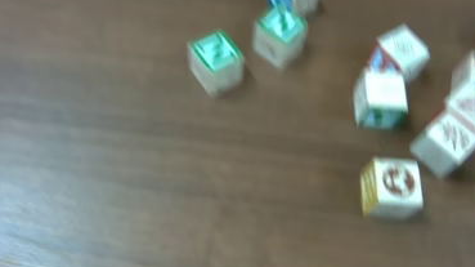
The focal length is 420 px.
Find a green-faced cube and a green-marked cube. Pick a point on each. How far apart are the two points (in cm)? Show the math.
Green-faced cube: at (278, 26), depth ≈ 32.0 cm
Green-marked cube: at (381, 107), depth ≈ 29.8 cm
Gap in the image plane ≈ 9.7 cm
Depth gap = 32.0 - 29.8 = 2.2 cm
Straight-line distance = sqrt(gap in the image plane^2 + depth gap^2) = sqrt(9.7^2 + 2.2^2) = 9.9 cm
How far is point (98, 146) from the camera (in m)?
0.303
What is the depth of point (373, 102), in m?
0.298
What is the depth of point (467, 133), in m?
0.292
